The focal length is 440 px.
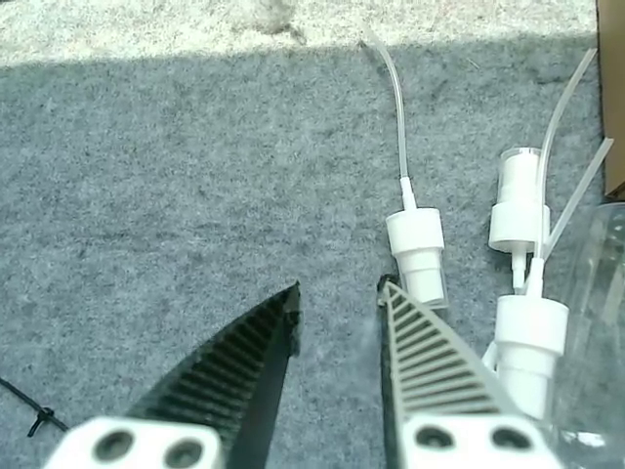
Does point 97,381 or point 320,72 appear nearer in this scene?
point 97,381

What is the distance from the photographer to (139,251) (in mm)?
217

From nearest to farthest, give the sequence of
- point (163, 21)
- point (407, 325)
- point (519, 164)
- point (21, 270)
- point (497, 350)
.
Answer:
point (407, 325), point (497, 350), point (519, 164), point (21, 270), point (163, 21)

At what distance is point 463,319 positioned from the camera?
18.5 cm

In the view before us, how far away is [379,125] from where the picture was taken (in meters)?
0.213

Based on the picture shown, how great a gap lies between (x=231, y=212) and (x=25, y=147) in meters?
0.128

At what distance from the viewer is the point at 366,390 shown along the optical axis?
0.184m

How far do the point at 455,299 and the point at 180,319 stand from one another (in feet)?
0.406

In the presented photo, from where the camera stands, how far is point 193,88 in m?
0.236

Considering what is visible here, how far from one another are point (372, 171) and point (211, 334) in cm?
10.6

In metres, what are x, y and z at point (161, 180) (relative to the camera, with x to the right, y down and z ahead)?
(-0.077, -0.028, 0.225)

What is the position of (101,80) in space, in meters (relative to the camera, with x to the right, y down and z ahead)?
(-0.118, -0.086, 0.247)

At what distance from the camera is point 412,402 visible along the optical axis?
0.285 feet

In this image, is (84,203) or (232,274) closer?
(232,274)

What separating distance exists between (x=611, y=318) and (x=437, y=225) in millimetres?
78

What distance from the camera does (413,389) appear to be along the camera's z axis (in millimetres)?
91

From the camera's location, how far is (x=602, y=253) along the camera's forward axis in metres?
0.183

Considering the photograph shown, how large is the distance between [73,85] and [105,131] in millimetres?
39

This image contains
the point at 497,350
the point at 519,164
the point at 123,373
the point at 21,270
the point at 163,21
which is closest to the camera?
the point at 497,350

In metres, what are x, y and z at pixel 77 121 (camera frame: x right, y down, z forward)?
(-0.128, -0.062, 0.242)

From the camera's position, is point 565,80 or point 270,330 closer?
point 270,330

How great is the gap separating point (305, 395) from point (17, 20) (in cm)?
28.0

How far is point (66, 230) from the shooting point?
0.226m
